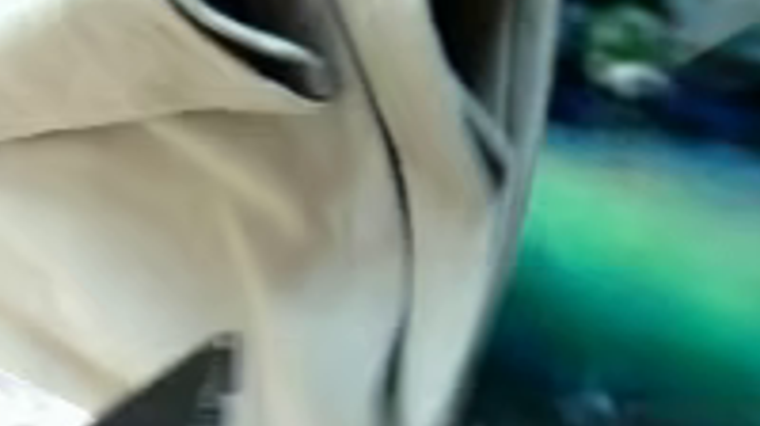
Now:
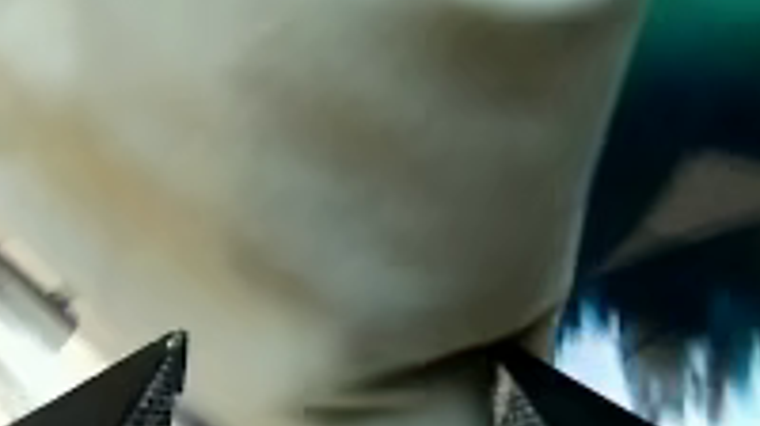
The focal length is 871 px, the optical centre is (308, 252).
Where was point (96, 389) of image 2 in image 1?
on the gripper
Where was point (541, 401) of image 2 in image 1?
on the gripper
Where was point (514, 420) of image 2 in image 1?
on the gripper
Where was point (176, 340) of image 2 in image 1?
on the gripper
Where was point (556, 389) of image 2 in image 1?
on the gripper
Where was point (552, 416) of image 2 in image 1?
on the gripper
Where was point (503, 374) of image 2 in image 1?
on the gripper
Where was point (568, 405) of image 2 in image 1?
on the gripper
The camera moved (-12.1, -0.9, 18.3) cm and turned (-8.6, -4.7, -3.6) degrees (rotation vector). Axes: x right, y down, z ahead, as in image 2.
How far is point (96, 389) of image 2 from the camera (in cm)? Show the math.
Match in image 1: it moves with the camera, so can't triangulate
Depth by eye ≈ 13.7 cm
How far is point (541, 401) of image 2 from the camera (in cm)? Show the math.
Match in image 1: it moves with the camera, so can't triangulate
Depth by eye ≈ 13.4 cm
